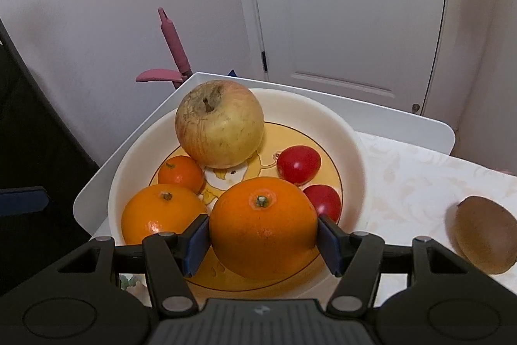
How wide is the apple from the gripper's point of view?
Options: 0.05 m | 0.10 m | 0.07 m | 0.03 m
0.07 m

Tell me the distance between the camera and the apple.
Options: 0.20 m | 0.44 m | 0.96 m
0.20 m

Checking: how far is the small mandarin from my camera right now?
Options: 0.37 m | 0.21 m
0.21 m

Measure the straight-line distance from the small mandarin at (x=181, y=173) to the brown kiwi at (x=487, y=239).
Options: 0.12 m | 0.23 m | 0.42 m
0.23 m

